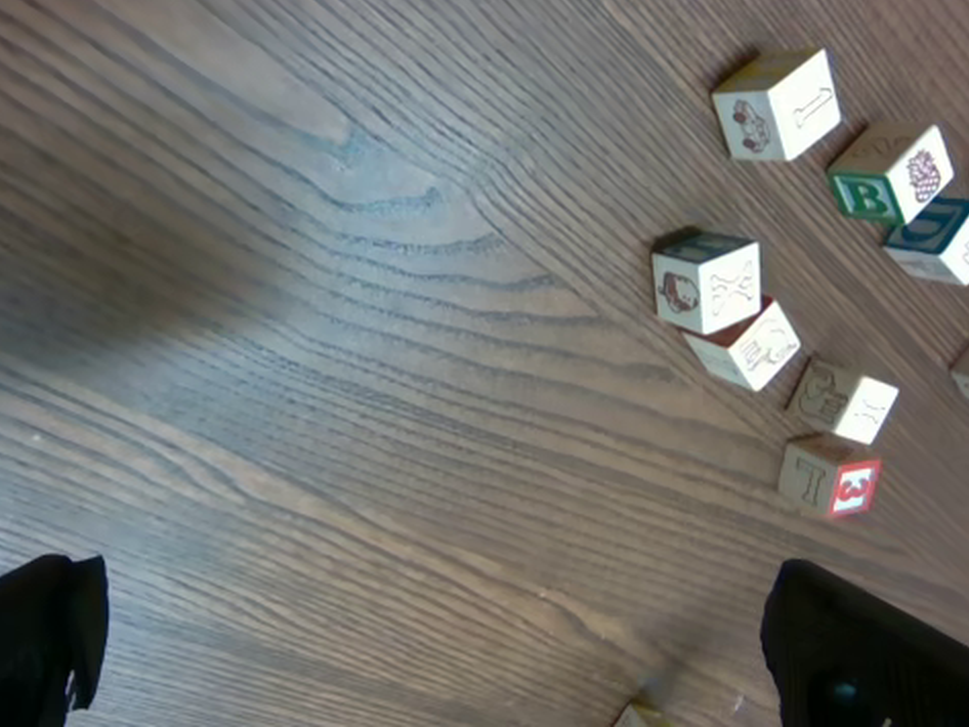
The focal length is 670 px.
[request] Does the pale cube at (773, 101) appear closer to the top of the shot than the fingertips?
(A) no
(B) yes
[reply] B
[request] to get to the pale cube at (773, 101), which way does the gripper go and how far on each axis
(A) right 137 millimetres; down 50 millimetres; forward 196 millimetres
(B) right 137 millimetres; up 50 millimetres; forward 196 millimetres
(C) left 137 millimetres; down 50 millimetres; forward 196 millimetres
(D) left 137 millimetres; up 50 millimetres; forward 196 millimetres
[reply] B
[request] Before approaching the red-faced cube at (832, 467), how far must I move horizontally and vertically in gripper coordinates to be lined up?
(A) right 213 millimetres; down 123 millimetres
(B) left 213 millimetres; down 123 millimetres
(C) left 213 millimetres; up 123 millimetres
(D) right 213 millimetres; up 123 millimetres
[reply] A
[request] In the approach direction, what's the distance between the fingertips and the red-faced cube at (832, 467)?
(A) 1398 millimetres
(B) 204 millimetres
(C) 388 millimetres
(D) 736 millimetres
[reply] B
